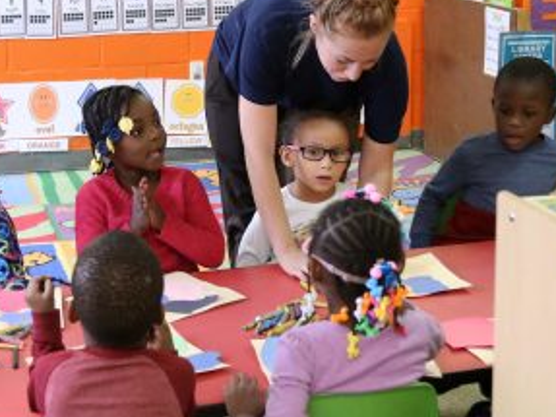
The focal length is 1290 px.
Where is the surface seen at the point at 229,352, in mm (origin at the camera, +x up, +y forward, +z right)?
(-261, 2377, -89)

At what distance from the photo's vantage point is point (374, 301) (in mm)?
2149

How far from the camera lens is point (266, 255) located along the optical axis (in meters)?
3.10

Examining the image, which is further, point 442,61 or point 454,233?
point 442,61

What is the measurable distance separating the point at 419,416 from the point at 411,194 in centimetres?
367

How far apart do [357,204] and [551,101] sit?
4.43 ft

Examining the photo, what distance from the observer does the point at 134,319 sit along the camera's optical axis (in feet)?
6.72

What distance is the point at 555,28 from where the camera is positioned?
6.57 metres

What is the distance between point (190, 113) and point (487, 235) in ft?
10.2

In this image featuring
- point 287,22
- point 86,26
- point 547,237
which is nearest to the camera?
point 547,237

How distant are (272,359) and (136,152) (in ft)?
2.94

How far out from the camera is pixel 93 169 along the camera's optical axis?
3.08 metres

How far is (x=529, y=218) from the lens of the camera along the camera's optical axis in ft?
6.43

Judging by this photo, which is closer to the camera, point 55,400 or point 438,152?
point 55,400

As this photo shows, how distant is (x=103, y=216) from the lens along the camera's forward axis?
3076 mm

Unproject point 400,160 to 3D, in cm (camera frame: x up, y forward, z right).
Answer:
(24, 651, 61)

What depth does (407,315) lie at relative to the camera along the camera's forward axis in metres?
2.27

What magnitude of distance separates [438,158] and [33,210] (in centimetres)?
212

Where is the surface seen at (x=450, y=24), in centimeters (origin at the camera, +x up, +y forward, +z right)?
(88, 619, 82)

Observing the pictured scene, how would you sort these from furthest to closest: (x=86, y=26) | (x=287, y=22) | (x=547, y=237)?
1. (x=86, y=26)
2. (x=287, y=22)
3. (x=547, y=237)

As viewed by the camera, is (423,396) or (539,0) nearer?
(423,396)

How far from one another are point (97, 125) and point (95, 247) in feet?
3.42

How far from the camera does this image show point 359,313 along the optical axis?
2.15 metres
